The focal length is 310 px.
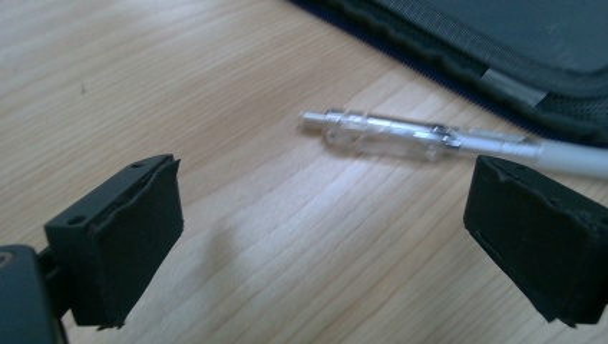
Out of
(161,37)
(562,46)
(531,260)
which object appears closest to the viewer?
(531,260)

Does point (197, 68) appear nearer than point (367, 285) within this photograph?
No

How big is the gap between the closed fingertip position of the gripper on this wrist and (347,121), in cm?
3.0

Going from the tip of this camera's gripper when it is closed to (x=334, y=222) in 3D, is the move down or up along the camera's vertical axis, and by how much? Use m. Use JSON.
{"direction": "down", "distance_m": 0.018}

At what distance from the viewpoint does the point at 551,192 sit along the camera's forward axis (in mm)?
68

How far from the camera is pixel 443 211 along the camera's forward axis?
12.3 cm

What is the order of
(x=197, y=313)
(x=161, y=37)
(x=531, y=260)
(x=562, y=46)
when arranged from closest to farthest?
1. (x=531, y=260)
2. (x=197, y=313)
3. (x=562, y=46)
4. (x=161, y=37)

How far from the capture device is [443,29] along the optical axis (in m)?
0.142

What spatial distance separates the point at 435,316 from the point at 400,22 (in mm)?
128

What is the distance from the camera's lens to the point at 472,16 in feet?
0.466

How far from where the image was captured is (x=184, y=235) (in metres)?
0.120

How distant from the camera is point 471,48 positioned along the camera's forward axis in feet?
0.456

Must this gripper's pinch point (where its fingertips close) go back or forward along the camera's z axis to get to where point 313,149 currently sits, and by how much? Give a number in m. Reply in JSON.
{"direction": "forward", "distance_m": 0.023}

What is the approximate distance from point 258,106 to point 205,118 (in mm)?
25

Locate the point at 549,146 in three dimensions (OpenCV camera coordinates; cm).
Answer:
(9.9, -1.0, 12.5)

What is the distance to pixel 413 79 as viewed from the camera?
0.492ft

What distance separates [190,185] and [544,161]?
0.144m

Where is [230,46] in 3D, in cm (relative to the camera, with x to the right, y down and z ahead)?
(-3.8, -6.4, 15.9)

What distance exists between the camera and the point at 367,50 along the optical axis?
0.157 meters

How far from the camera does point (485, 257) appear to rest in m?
0.116

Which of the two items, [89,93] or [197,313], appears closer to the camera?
[197,313]

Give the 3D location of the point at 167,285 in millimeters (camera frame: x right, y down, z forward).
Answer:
(-50, 41, 113)

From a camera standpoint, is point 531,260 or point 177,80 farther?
point 177,80

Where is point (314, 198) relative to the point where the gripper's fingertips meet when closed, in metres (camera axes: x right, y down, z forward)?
(-0.006, 0.009, 0.014)

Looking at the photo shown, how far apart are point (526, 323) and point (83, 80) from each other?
213 millimetres

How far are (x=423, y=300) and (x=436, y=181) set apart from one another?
0.047 meters

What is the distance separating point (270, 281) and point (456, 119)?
0.107 m
